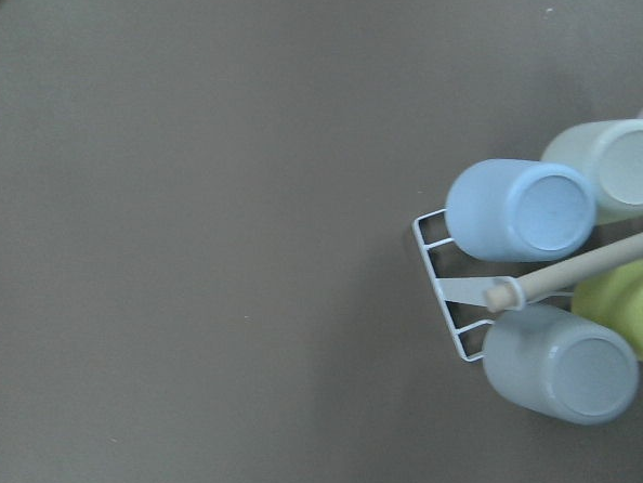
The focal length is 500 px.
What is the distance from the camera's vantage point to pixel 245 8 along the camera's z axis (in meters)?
0.465

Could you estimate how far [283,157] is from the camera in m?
0.452

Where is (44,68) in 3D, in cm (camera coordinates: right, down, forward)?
(-24.8, -15.5, 45.9)

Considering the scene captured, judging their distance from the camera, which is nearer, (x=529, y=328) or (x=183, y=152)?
(x=529, y=328)

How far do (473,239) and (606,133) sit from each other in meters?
0.068

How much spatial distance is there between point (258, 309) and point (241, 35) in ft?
0.815

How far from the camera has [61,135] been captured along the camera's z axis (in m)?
0.453

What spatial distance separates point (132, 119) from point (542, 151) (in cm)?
37.0

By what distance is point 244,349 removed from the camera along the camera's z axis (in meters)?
0.437

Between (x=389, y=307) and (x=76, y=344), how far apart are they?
272 mm

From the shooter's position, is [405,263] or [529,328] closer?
[529,328]

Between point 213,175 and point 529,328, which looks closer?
point 529,328

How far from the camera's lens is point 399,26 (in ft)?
1.521

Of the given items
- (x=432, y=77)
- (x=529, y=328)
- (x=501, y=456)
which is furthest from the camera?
(x=432, y=77)

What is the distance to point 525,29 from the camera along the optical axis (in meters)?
0.464

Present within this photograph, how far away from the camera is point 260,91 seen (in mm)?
458

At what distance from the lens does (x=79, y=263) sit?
0.443 metres

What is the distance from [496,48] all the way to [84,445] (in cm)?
50.6

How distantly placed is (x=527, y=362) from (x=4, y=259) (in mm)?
434

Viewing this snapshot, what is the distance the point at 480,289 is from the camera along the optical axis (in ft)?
1.121

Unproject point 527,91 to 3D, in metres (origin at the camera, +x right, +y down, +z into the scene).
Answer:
(0.189, -0.137, 0.459)

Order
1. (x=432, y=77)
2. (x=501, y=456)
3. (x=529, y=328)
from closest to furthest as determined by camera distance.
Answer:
(x=529, y=328)
(x=501, y=456)
(x=432, y=77)

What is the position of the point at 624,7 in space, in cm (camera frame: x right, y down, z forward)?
(28.3, -22.0, 46.6)
